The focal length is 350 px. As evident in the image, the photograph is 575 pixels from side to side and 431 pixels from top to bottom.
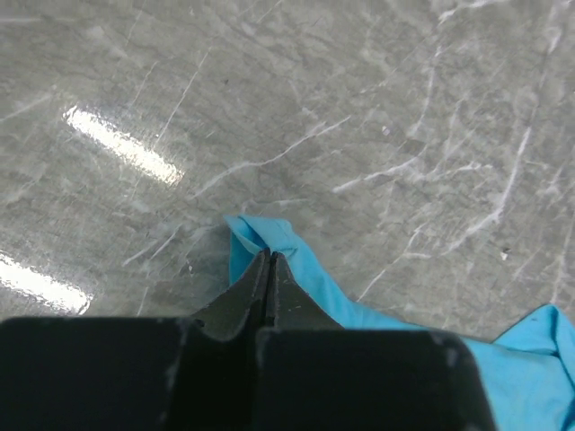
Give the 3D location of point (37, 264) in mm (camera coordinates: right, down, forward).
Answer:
(-137, 26, 192)

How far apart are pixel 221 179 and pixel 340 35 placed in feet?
0.458

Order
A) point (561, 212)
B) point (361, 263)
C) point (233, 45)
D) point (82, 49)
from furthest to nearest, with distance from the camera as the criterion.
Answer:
point (561, 212) → point (361, 263) → point (233, 45) → point (82, 49)

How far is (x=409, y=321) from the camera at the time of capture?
293 millimetres

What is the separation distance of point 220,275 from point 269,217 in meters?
0.051

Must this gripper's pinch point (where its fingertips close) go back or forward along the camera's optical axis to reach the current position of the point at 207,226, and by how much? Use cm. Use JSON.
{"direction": "forward", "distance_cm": 7.8}

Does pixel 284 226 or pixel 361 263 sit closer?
pixel 284 226

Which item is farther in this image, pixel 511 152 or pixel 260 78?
pixel 511 152

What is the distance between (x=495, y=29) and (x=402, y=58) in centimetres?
11.4

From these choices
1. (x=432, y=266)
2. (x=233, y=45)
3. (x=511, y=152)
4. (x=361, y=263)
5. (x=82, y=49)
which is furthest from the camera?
(x=511, y=152)

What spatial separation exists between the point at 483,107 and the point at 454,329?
0.202 m

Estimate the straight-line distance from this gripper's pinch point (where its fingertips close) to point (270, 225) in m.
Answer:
0.083

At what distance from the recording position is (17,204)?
188 mm

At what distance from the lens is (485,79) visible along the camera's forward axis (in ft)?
1.034

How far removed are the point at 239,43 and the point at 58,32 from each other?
0.103 metres

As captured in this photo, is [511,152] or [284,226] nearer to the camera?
[284,226]

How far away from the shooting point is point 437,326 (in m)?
0.305

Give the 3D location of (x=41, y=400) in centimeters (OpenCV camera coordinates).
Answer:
(-2.1, 1.5, 2.9)

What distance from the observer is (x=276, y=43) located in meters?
0.239

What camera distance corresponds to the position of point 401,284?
288mm

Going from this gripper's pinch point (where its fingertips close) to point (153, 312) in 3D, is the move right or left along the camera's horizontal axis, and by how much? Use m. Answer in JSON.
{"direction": "left", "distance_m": 0.076}

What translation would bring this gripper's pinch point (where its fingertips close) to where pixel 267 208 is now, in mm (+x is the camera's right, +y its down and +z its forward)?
(-7, -24, 92)

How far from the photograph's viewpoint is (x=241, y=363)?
0.052 metres

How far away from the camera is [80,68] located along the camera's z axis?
0.196 meters

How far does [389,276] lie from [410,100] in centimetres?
14.4

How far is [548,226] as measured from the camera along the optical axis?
35.7cm

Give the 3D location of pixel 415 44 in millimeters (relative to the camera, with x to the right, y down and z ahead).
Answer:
(105, -141, 284)
